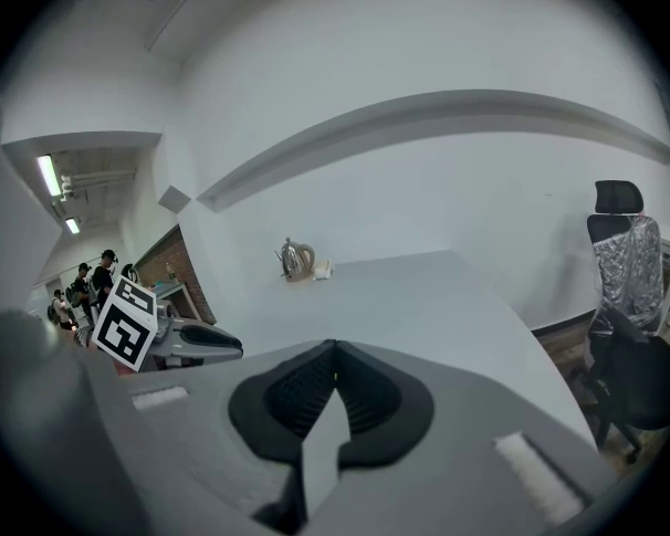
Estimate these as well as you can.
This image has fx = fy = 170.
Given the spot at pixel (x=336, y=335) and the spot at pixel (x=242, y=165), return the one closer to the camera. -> The spot at pixel (x=336, y=335)
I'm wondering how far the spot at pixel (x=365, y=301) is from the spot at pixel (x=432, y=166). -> About 66.9 cm
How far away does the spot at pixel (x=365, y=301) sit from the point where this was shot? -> About 52.0 cm
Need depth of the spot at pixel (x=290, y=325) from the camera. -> About 49.0 cm
